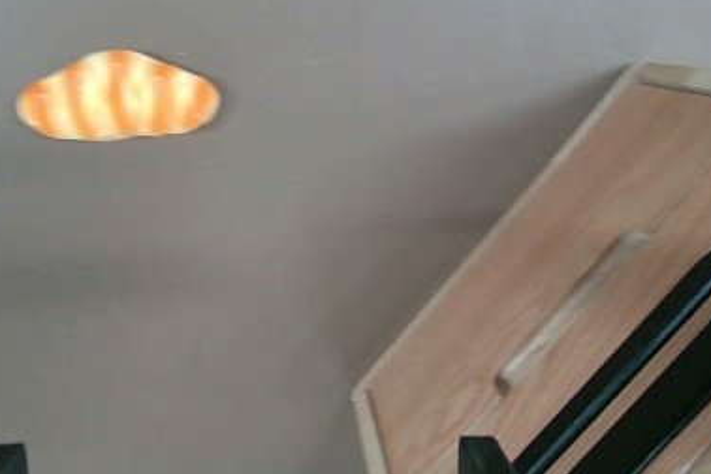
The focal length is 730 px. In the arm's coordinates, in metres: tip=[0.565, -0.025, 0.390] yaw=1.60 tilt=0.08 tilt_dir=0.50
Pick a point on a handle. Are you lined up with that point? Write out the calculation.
Handle: at (679, 371)
Spot straight below the gripper: (255, 132)
Offset right in the image ~ 0.188 m
Offset up in the image ~ -0.069 m
Image right, in the arm's axes = (cos(yaw), sin(yaw)) = (cos(1.60), sin(1.60)) = (-0.029, 1.000)
Image up, in the arm's axes = (-sin(yaw), cos(yaw)) = (-1.000, -0.029)
Move = offset right * image right + offset up * image up = 0.188 * (-0.029, 1.000) + (-0.069) * (-1.000, -0.029) = (0.064, 0.190) m
New position = tip + move = (0.565, -0.025) + (0.064, 0.190) = (0.629, 0.165) m
Distance to move = sqrt(0.064**2 + 0.190**2) = 0.200 m
Lined up (within 0.02 m)? 0.200 >= 0.02, so no
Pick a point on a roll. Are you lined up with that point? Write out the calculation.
Roll: at (119, 96)
Spot straight below the gripper: (255, 132)
Offset right in the image ~ -0.097 m
Offset up in the image ~ 0.029 m
Image right, in the arm's axes = (cos(yaw), sin(yaw)) = (cos(1.60), sin(1.60)) = (-0.029, 1.000)
Image up, in the arm's axes = (-sin(yaw), cos(yaw)) = (-1.000, -0.029)
Move = offset right * image right + offset up * image up = -0.097 * (-0.029, 1.000) + 0.029 * (-1.000, -0.029) = (-0.026, -0.098) m
New position = tip + move = (0.565, -0.025) + (-0.026, -0.098) = (0.539, -0.123) m
Distance to move = sqrt((-0.026)**2 + (-0.098)**2) = 0.101 m
Lined up (within 0.02 m)? 0.101 >= 0.02, so no
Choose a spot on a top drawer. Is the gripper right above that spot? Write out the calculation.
Top drawer: at (555, 343)
Spot straight below the gripper: (255, 132)
Offset right in the image ~ 0.167 m
Offset up in the image ~ -0.095 m
Image right, in the arm's axes = (cos(yaw), sin(yaw)) = (cos(1.60), sin(1.60)) = (-0.029, 1.000)
Image up, in the arm's axes = (-sin(yaw), cos(yaw)) = (-1.000, -0.029)
Move = offset right * image right + offset up * image up = 0.167 * (-0.029, 1.000) + (-0.095) * (-1.000, -0.029) = (0.090, 0.170) m
New position = tip + move = (0.565, -0.025) + (0.090, 0.170) = (0.655, 0.145) m
Distance to move = sqrt(0.090**2 + 0.170**2) = 0.192 m
Lined up (within 0.02 m)? 0.192 >= 0.02, so no
